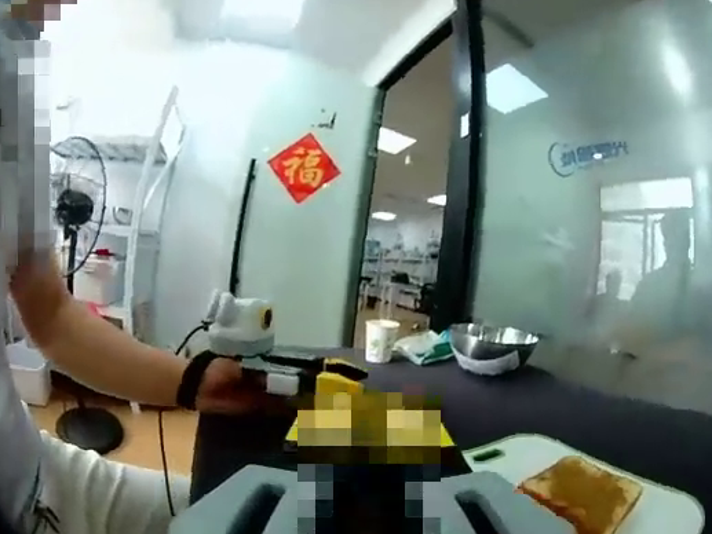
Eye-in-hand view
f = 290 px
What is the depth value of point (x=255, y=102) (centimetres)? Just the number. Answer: 157.1
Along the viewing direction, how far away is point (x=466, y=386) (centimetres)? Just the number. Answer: 48.7
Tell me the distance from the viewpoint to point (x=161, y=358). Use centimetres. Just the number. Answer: 26.6
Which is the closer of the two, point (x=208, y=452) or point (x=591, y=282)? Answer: point (x=208, y=452)
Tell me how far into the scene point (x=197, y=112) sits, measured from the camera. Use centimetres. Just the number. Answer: 148.1
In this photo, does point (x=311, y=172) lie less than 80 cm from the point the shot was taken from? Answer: no
